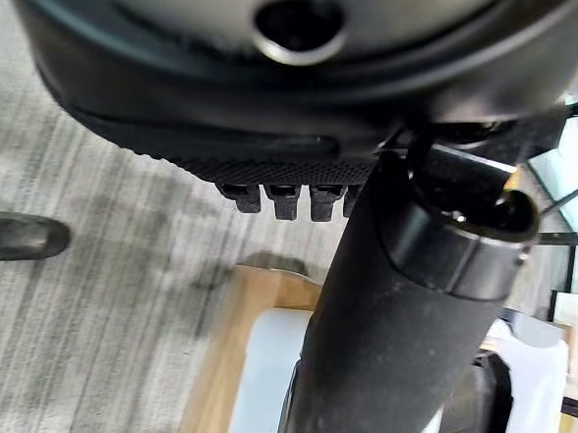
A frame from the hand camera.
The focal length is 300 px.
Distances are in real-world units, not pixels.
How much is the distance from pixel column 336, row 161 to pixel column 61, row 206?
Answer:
around 524 millimeters
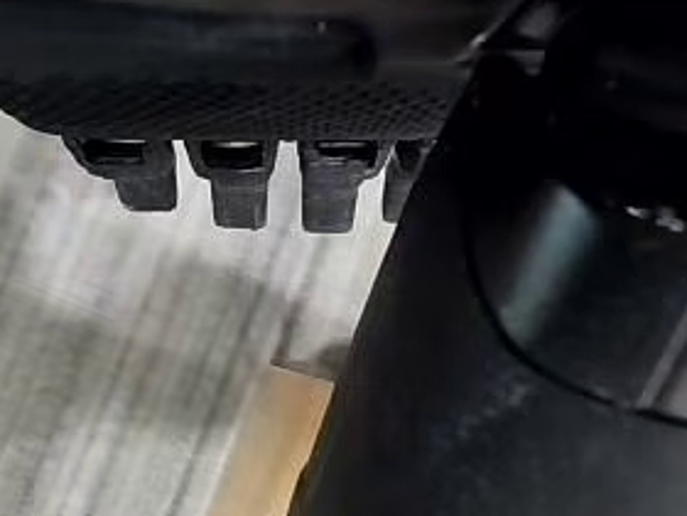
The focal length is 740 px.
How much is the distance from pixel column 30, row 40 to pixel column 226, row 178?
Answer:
around 105 millimeters
